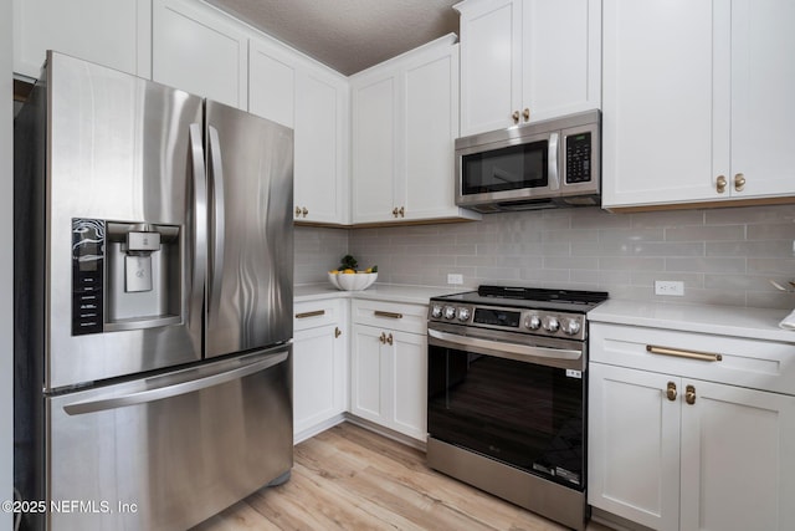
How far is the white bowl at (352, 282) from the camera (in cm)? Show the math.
Opposite edges: (328, 278), (376, 278)
Real size ≈ 32.8 cm
Apparent size = 376 - 328 = 48 px
Focal length ≈ 370 px
Depth = focal length × real size / apparent size = 370 × 32.8 / 48 = 252.8 cm
